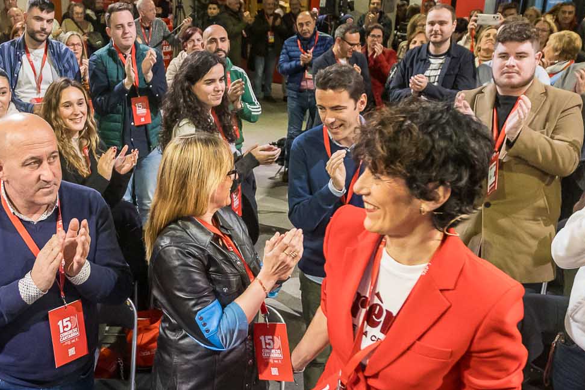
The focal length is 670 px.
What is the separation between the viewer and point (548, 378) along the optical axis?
9.54ft

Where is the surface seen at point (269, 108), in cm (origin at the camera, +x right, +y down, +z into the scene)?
(-44, -147, 1173)

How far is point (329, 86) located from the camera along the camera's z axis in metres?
2.91

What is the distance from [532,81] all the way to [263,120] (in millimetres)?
7277

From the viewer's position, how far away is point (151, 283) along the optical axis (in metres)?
1.99

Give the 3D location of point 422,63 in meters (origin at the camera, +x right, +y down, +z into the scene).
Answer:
(0.95, -0.98, 5.43)

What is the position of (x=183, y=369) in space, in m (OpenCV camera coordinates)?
(-0.33, 0.53, 1.98)

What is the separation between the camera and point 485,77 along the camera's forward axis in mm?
5984

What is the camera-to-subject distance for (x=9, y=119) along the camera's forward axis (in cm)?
196

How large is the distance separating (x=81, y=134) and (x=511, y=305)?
2.68 metres

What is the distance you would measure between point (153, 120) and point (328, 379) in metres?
3.54

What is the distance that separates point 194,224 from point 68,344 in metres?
0.56

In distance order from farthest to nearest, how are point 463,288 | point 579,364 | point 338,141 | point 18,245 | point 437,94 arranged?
point 437,94, point 338,141, point 579,364, point 18,245, point 463,288

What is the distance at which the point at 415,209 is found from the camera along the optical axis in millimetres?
1571

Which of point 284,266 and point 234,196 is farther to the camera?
point 234,196

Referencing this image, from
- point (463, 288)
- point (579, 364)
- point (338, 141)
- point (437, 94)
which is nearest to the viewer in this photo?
point (463, 288)

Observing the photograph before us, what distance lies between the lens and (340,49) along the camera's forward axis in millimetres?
6640

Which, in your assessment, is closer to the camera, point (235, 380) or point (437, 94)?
point (235, 380)

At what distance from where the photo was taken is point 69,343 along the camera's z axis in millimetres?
1993

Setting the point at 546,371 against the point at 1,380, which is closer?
the point at 1,380

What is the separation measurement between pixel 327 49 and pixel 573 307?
5562 millimetres

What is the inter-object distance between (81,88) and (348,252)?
2.23 m

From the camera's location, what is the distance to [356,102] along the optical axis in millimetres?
2941
